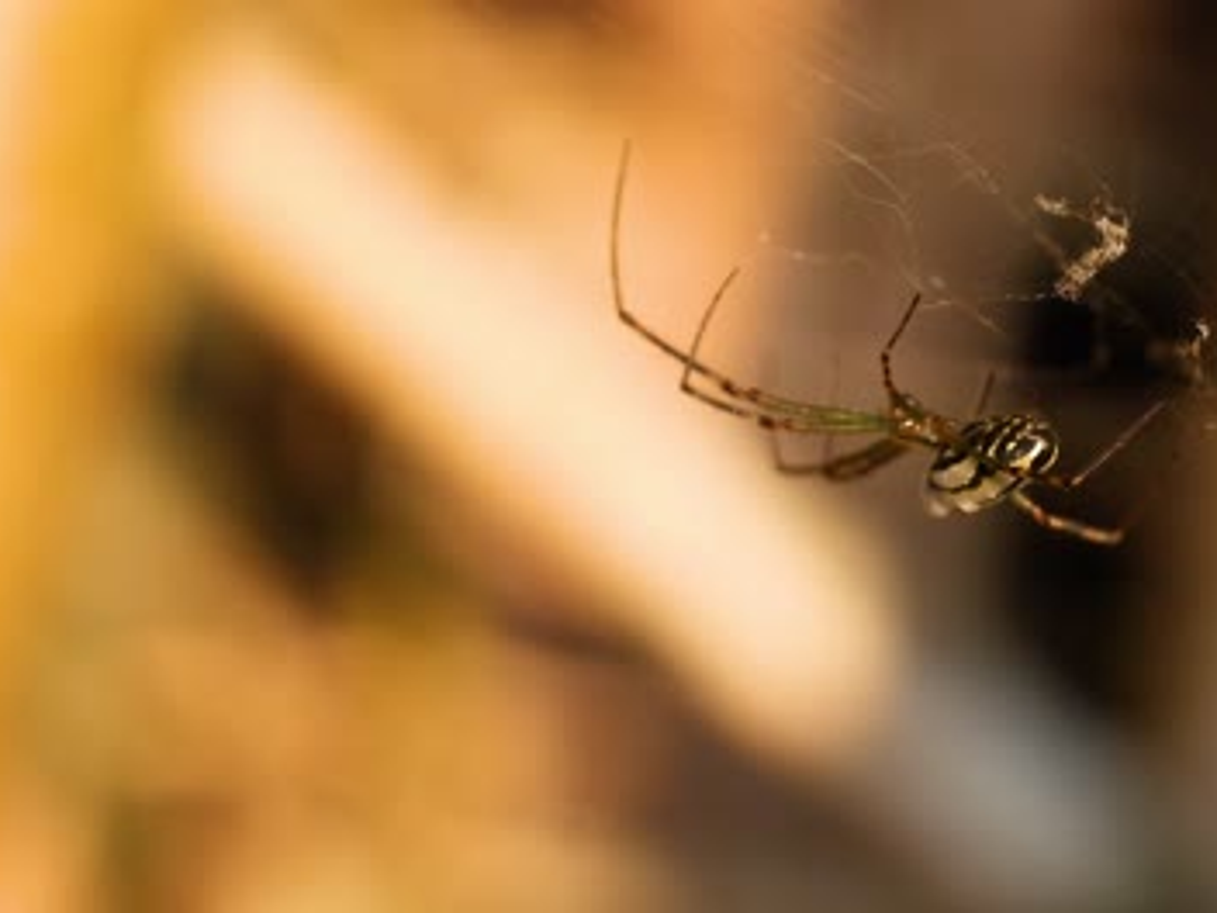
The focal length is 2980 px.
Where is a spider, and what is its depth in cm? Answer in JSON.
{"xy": [900, 427], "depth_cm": 12.0}
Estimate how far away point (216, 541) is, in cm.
16.4
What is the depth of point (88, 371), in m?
0.140
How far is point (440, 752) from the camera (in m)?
0.170
